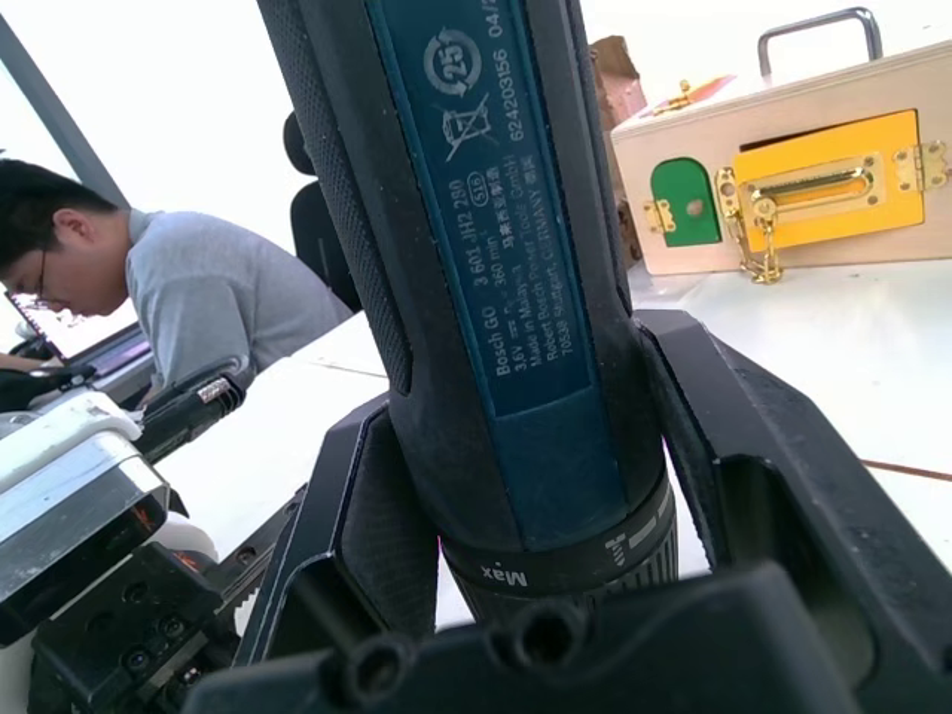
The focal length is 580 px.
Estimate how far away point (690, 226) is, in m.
0.426
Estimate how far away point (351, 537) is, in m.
0.064
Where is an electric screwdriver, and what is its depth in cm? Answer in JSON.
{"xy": [448, 115], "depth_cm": 5.9}
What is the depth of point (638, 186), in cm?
43.6
